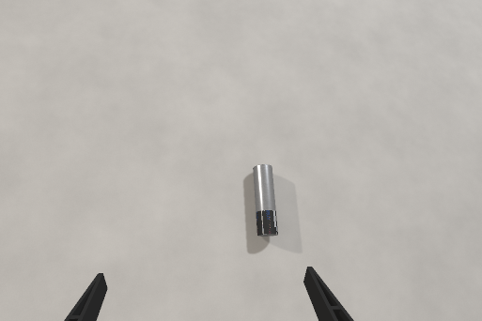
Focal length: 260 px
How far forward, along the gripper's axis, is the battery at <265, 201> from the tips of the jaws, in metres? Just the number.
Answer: 0.100
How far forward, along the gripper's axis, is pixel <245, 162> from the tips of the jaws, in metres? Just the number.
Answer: 0.142
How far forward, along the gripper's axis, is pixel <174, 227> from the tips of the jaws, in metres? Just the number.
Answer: 0.092
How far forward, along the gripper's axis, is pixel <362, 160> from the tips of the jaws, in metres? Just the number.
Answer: 0.155
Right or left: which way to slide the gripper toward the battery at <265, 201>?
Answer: right
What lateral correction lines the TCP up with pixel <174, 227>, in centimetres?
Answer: 2.8 left
